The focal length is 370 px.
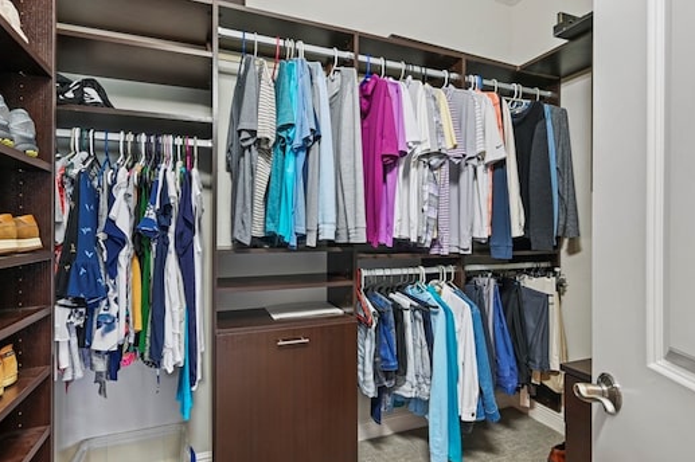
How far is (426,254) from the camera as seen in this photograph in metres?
1.84

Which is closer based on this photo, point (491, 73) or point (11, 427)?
point (11, 427)

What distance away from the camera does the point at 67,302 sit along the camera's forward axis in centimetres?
122

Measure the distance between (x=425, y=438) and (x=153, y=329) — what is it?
5.58 feet

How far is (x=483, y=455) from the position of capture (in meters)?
2.00

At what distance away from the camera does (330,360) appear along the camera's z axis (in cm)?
163

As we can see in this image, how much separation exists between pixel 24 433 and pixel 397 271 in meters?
1.55

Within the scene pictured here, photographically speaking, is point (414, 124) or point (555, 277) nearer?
point (414, 124)

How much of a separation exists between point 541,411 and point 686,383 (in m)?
2.24

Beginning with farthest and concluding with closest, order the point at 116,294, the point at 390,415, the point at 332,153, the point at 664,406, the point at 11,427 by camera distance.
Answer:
the point at 390,415 > the point at 332,153 > the point at 116,294 > the point at 11,427 > the point at 664,406

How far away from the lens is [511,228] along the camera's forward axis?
6.38 feet

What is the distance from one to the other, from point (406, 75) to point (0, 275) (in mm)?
1909

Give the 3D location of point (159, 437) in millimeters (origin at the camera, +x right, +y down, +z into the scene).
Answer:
(-900, 985, 1666)

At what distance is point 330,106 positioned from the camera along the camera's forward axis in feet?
5.33

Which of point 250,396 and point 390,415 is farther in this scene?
point 390,415

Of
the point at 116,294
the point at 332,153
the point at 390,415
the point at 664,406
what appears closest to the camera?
the point at 664,406

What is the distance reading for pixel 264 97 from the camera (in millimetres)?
1477

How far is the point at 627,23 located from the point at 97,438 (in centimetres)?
223

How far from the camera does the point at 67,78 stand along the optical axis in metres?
1.56

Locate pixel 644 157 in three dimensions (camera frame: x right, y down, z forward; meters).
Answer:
(0.44, -0.11, 0.58)

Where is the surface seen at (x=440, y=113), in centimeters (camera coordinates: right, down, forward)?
(42, -54, 176)

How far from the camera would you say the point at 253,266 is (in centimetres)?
187

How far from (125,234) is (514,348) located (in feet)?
6.58
